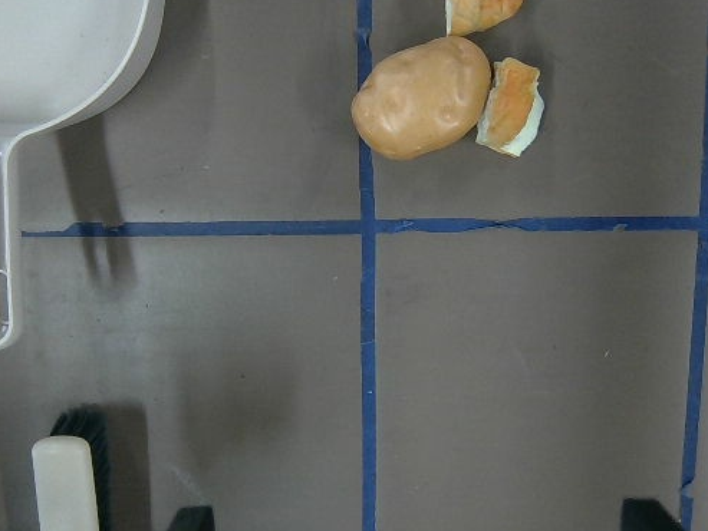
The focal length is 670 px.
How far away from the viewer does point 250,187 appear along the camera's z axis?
0.475 meters

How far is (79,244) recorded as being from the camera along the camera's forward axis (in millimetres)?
485

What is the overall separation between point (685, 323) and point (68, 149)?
0.458 m

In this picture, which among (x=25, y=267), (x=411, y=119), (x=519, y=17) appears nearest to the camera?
(x=411, y=119)

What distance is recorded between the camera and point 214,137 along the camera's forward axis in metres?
0.472

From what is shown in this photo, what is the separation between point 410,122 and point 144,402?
11.08 inches

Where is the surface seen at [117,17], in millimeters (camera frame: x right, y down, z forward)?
(-162, -169, 461)

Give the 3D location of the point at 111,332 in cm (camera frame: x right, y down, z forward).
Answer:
(-17.8, 4.9, 49.2)

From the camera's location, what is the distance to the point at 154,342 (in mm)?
491

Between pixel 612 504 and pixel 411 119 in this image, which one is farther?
pixel 612 504

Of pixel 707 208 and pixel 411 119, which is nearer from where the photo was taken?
pixel 411 119

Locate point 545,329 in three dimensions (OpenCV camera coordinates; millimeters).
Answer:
(138, 46, 480)

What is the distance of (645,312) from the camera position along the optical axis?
0.476 metres

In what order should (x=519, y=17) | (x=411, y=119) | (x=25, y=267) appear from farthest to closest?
(x=25, y=267) → (x=519, y=17) → (x=411, y=119)

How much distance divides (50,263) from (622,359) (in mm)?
420

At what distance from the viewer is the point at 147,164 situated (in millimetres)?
476

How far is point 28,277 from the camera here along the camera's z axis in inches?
19.25

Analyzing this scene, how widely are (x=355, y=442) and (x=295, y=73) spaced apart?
270mm

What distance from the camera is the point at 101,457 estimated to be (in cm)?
49.7

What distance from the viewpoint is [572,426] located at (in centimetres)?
48.9

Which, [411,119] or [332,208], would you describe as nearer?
[411,119]

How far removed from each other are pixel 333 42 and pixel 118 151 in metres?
0.169

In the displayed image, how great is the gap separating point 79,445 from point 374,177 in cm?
27.1
